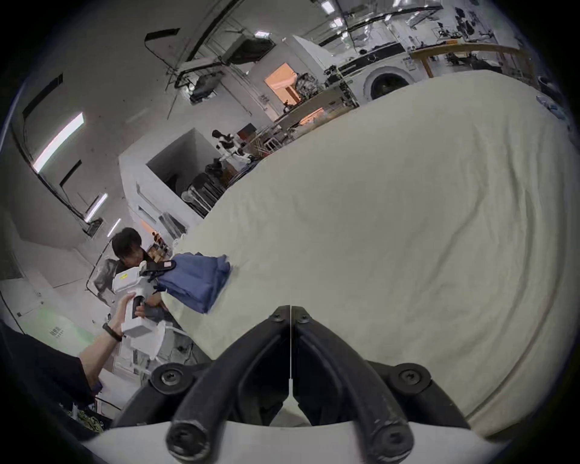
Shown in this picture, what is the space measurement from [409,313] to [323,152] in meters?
0.547

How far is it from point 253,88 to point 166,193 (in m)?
4.807

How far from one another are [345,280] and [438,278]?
4.45 inches

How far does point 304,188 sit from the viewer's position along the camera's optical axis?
446 millimetres

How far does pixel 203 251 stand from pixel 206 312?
1.171 ft

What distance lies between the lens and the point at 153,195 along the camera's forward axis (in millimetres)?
3428

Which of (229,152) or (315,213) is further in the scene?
(229,152)

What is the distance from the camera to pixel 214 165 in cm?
438.5

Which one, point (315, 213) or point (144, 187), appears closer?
point (315, 213)

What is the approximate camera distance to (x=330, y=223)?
0.965 feet

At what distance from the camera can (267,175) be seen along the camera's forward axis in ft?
2.531

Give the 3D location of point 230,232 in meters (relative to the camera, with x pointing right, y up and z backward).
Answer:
(-0.214, -0.003, -0.588)

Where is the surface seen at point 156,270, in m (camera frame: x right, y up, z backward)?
(-0.380, -0.111, -0.386)

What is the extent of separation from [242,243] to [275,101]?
6.857 m

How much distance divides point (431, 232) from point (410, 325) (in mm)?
111

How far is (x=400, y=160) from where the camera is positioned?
0.268 meters

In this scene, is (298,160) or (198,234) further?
(198,234)

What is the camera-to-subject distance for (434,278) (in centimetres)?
13.0

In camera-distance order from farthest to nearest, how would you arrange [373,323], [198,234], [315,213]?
[198,234], [315,213], [373,323]

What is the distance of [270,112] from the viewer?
5.262 metres

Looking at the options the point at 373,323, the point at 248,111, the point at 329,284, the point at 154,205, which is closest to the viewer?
the point at 373,323

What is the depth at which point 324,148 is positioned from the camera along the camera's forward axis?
0.565 metres

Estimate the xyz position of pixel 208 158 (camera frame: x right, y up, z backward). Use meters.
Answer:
(-2.661, 2.414, -4.909)
